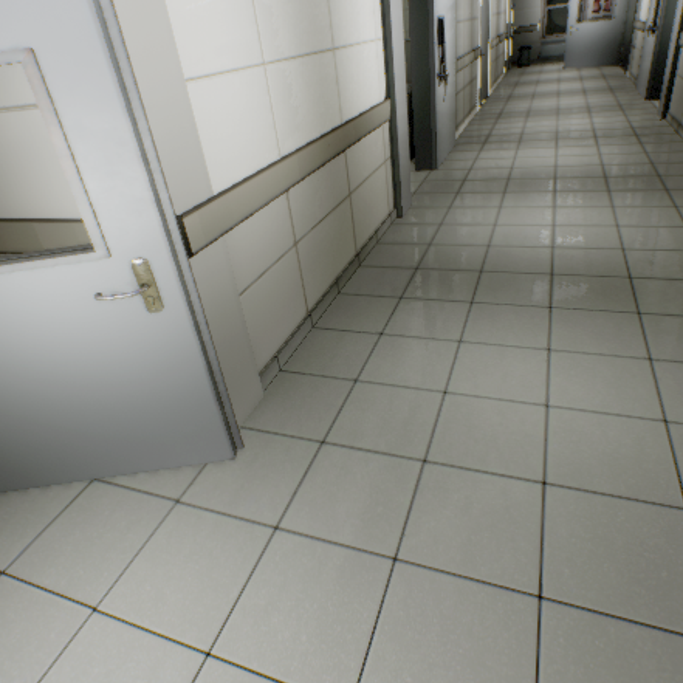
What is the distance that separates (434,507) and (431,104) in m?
5.38

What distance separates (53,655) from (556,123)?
355 inches

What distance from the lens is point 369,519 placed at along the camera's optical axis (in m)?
2.04

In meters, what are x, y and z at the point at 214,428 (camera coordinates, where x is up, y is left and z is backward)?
(-0.39, 0.58, -2.26)

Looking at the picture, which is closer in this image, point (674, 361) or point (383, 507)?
point (383, 507)

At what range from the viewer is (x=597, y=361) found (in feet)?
8.91

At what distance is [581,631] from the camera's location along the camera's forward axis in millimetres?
1603

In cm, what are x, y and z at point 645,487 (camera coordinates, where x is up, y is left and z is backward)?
(-58, -121, -202)

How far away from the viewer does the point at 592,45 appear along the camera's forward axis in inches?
516

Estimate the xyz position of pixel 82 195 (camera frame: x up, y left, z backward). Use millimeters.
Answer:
(498, 881, -1660)

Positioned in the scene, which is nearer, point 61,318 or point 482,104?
point 61,318

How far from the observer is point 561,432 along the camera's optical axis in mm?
2311

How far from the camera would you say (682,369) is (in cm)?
258

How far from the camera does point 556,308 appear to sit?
10.5ft

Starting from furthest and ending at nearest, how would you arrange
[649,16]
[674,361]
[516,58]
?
[516,58], [649,16], [674,361]

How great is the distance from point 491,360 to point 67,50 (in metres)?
2.39

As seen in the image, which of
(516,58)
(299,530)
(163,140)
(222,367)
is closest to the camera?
(163,140)

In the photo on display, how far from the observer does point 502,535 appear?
6.28ft

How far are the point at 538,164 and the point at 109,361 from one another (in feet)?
18.8

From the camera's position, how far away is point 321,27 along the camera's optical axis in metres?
3.09

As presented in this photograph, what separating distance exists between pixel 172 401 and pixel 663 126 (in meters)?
7.90

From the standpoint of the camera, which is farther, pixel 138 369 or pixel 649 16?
pixel 649 16

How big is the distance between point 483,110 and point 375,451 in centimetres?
948
